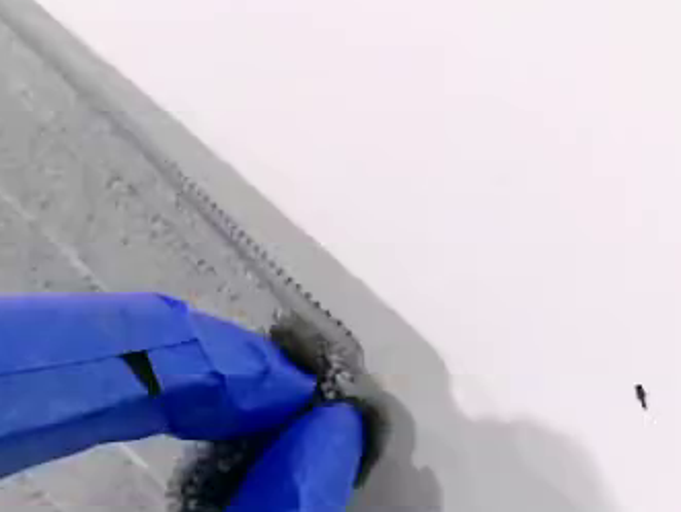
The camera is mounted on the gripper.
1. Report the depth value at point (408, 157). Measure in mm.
approximately 152 mm
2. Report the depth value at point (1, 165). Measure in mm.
approximately 193 mm
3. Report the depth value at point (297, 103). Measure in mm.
approximately 163 mm
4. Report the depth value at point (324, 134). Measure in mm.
approximately 160 mm
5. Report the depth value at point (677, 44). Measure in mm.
approximately 132 mm
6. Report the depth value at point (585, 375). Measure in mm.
approximately 135 mm
